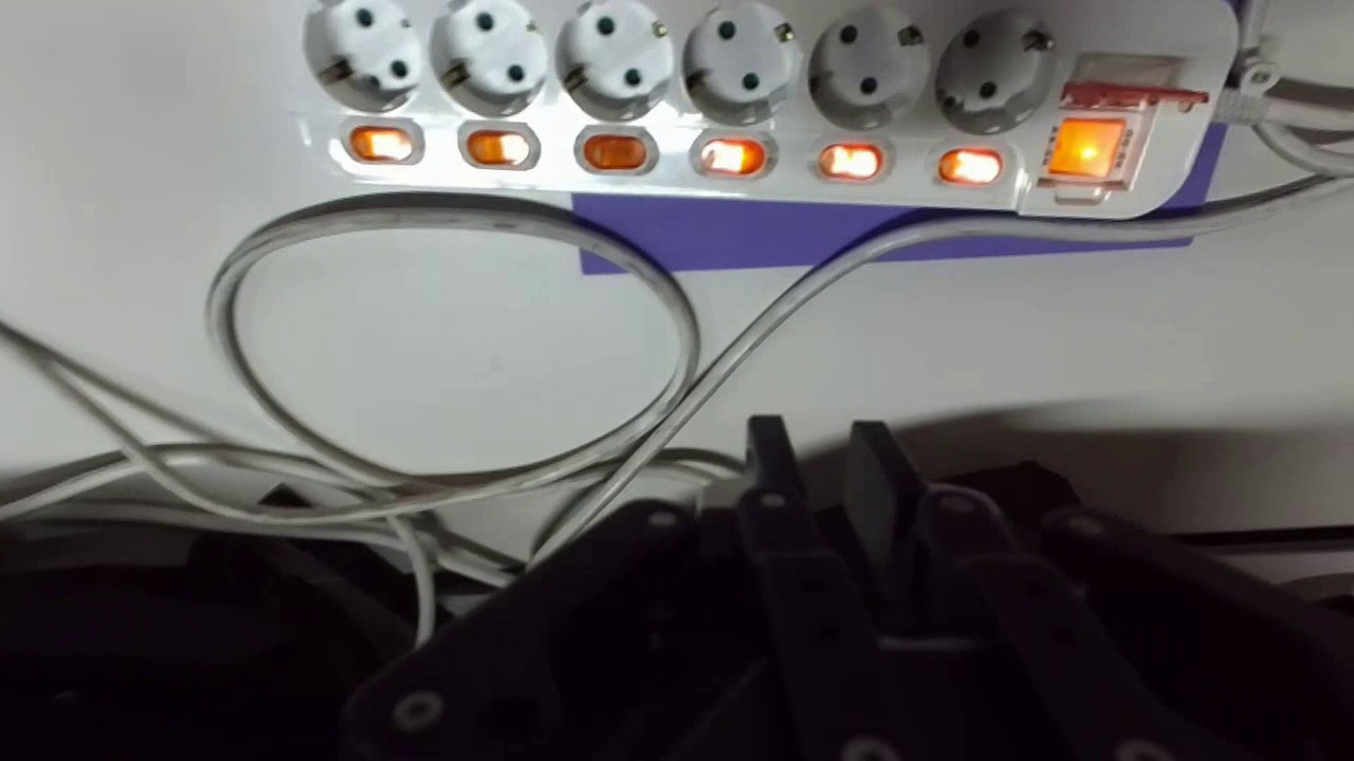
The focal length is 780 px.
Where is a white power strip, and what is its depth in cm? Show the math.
Location: (839, 93)
Edge pixels: (285, 109), (1212, 109)
Apparent span = 1212 - 285 = 927 px
Actual span ~ 31.4 cm
Depth = focal length * actual span / apparent span = 780 * 31.4 / 927 = 26.4 cm
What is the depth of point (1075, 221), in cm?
30.8
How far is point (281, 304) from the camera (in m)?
0.354
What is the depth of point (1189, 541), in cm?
42.2
